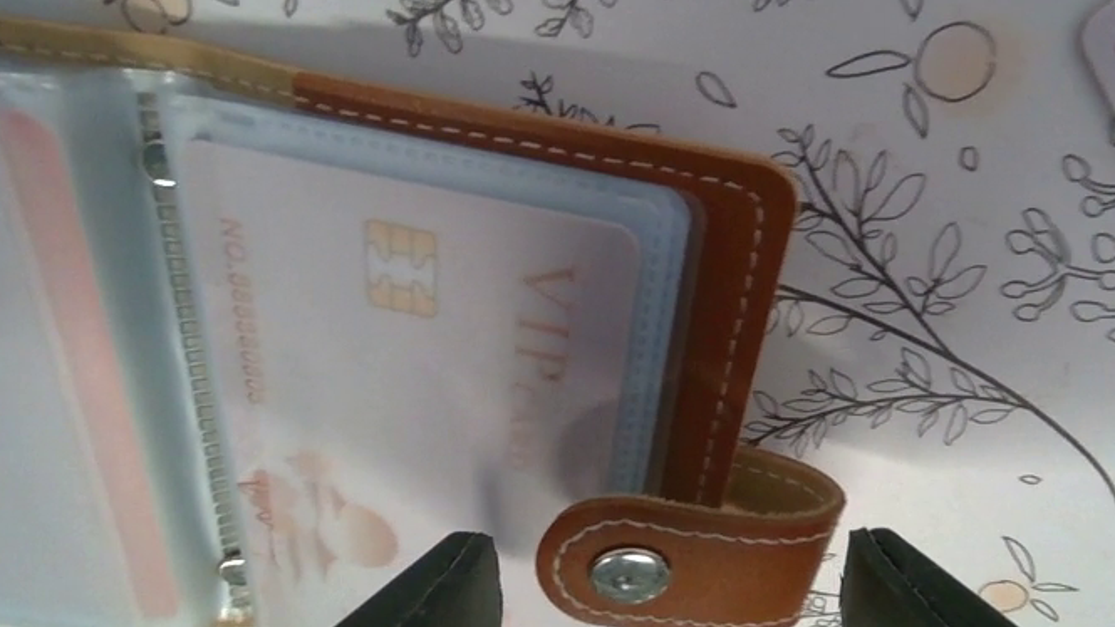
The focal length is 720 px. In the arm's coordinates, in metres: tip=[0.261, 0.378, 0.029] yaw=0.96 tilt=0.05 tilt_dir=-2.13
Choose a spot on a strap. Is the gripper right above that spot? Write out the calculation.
Strap: pixel (738, 550)
Spot straight below the gripper: (680, 570)
Error right in the picture ~ 0.008 m
Error up in the picture ~ 0.010 m
Picture right, in the arm's axes = (cos(yaw), sin(yaw)) = (cos(0.96), sin(0.96)) = (0.574, 0.819)
Picture up, in the arm's axes = (-sin(yaw), cos(yaw)) = (-0.819, 0.574)
Move = error right * picture right + error up * picture up = 0.008 * (0.574, 0.819) + 0.010 * (-0.819, 0.574) = (-0.004, 0.012) m
Goal = tip + move = (0.261, 0.378) + (-0.004, 0.012) = (0.257, 0.390) m
Distance to move = sqrt((-0.004)**2 + 0.012**2) = 0.013 m
Lined up (within 0.02 m)? 0.013 < 0.02, so yes
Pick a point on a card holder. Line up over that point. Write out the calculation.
Card holder: pixel (309, 228)
Spot straight below the gripper: (680, 570)
Error right in the picture ~ -0.042 m
Error up in the picture ~ 0.046 m
Picture right, in the arm's axes = (cos(yaw), sin(yaw)) = (cos(0.96), sin(0.96)) = (0.574, 0.819)
Picture up, in the arm's axes = (-sin(yaw), cos(yaw)) = (-0.819, 0.574)
Move = error right * picture right + error up * picture up = -0.042 * (0.574, 0.819) + 0.046 * (-0.819, 0.574) = (-0.062, -0.008) m
Goal = tip + move = (0.261, 0.378) + (-0.062, -0.008) = (0.199, 0.370) m
Distance to move = sqrt((-0.062)**2 + (-0.008)**2) = 0.063 m
Already lined up (within 0.02 m)? 0.063 >= 0.02, so no
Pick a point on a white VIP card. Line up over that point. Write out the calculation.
White VIP card: pixel (418, 307)
Spot straight below the gripper: (680, 570)
Error right in the picture ~ -0.031 m
Error up in the picture ~ 0.037 m
Picture right, in the arm's axes = (cos(yaw), sin(yaw)) = (cos(0.96), sin(0.96)) = (0.574, 0.819)
Picture up, in the arm's axes = (-sin(yaw), cos(yaw)) = (-0.819, 0.574)
Move = error right * picture right + error up * picture up = -0.031 * (0.574, 0.819) + 0.037 * (-0.819, 0.574) = (-0.048, -0.004) m
Goal = tip + move = (0.261, 0.378) + (-0.048, -0.004) = (0.213, 0.374) m
Distance to move = sqrt((-0.048)**2 + (-0.004)**2) = 0.048 m
Already lined up (within 0.02 m)? 0.048 >= 0.02, so no
